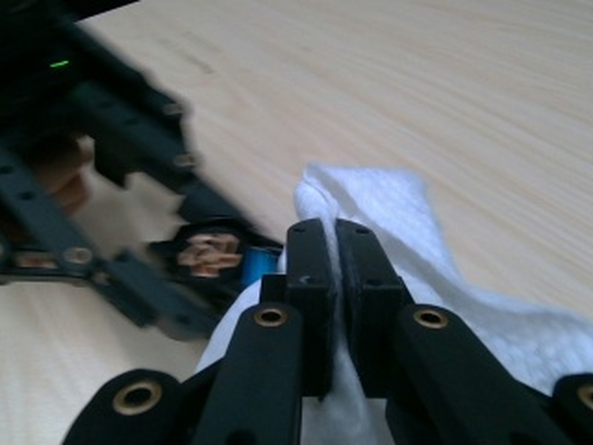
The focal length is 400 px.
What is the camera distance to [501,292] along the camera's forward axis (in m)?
0.183

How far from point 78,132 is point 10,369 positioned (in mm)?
108

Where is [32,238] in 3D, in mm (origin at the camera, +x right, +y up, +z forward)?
(-79, -5, 117)

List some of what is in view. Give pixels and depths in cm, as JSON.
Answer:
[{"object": "white wipe", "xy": [412, 251], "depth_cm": 11.8}, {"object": "car", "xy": [210, 253], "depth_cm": 12.9}]

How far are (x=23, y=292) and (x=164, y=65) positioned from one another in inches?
8.87

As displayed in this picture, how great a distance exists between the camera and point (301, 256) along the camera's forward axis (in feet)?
0.278

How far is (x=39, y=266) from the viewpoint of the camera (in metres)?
0.117

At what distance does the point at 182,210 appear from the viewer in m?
0.145

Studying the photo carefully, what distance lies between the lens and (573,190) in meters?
0.223

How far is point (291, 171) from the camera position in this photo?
24.4 cm

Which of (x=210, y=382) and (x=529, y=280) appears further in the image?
(x=529, y=280)

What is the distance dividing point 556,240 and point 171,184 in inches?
7.26

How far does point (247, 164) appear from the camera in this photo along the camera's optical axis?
251 mm

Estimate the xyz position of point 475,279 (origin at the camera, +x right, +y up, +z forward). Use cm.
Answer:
(8.3, -2.6, 18.8)

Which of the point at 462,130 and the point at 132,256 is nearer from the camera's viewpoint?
the point at 132,256

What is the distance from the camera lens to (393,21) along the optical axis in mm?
375

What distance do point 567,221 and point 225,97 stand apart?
0.235m
